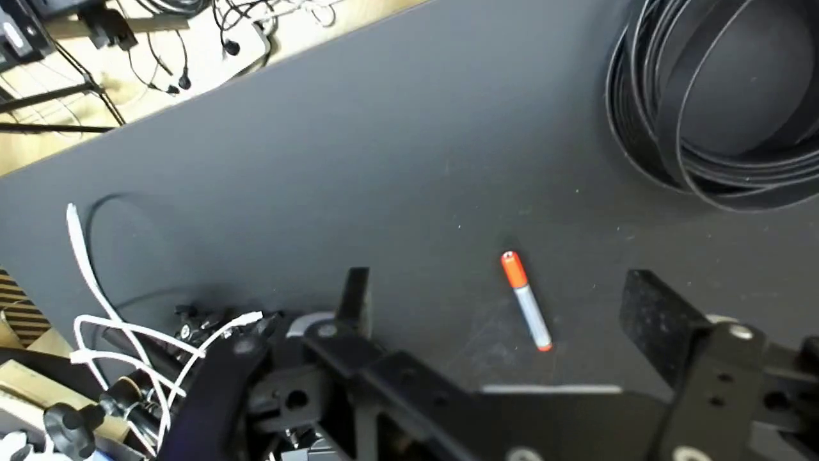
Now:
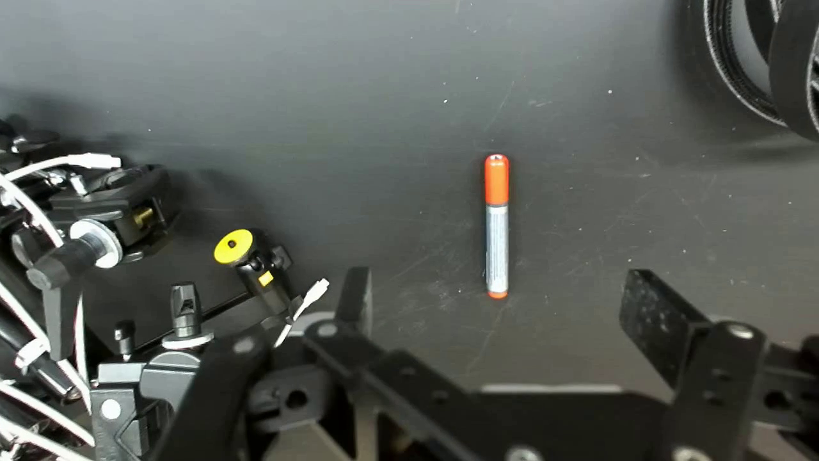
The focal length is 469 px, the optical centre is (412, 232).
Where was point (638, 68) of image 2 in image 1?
[592, 170]
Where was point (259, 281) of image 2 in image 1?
hidden
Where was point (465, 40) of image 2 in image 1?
[459, 187]
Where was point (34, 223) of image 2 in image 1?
hidden
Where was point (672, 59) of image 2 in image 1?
[615, 158]
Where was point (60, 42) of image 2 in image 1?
[213, 254]
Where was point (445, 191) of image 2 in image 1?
[479, 283]
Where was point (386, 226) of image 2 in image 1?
[445, 315]
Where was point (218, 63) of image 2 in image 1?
[306, 242]
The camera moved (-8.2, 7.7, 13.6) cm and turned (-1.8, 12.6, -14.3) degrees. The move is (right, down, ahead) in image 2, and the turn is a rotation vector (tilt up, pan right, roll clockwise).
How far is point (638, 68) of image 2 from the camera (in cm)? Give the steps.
Match in image 1: (592, 170)
Lens distortion: small
Without the rotation = (592, 170) rotated by (1.8, -12.6, 14.3) degrees = (493, 191)
Parallax in x = 493 - 638 = -145 px
Pixels from centre = 493 - 412 = 81 px
Depth = (focal length * move right - pixels from centre * move ahead) / parallax = (469 * (-8.2) - 81 * 13.6) / (-145) = (-3845.8 - 1101.6) / (-145) = -4947.4 / (-145) = 34.1 cm
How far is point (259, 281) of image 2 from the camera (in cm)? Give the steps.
Match in image 1: hidden, so can't triangulate
Depth by eye ≈ 39.7 cm
